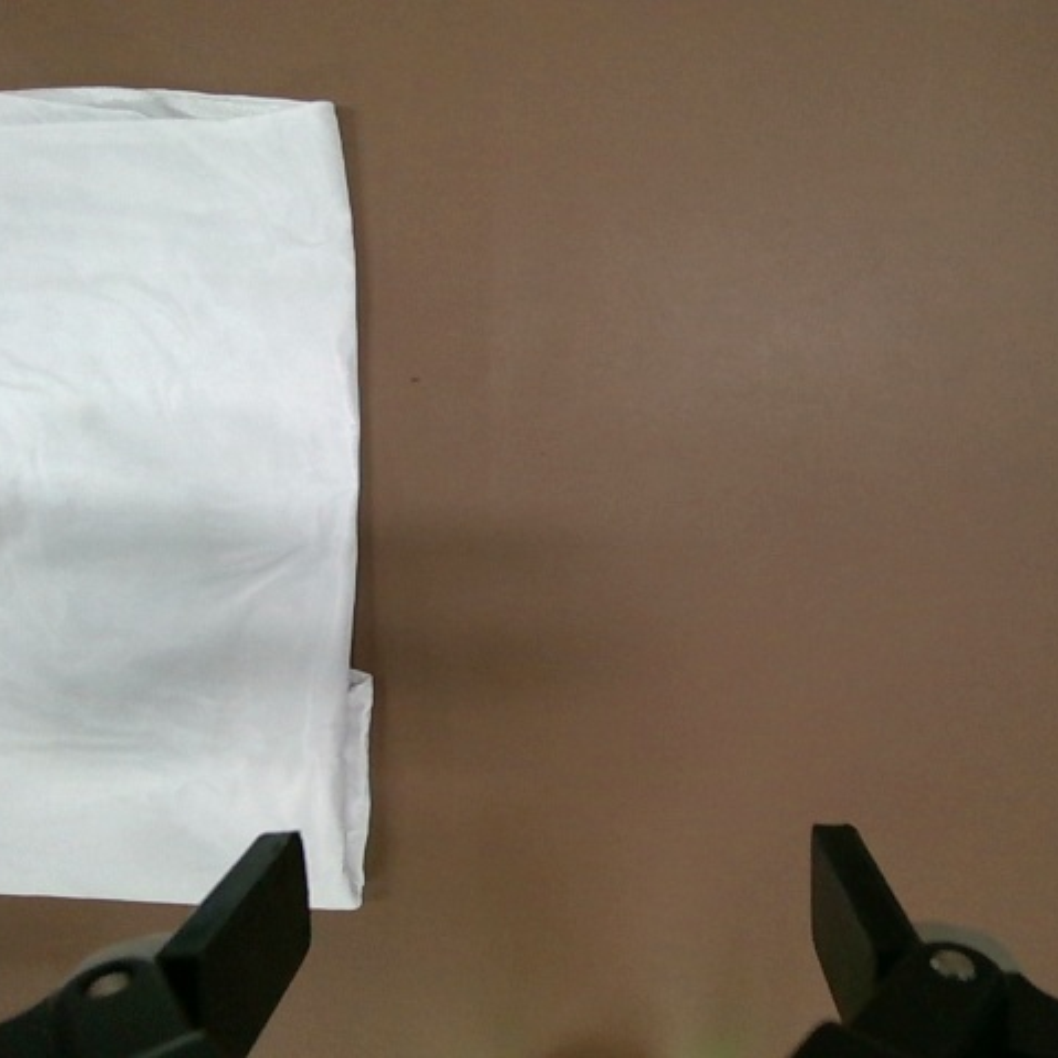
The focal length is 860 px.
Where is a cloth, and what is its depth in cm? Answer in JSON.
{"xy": [133, 694], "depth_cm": 64.5}
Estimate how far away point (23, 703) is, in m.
0.645
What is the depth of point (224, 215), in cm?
60.3
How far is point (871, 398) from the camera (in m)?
0.626
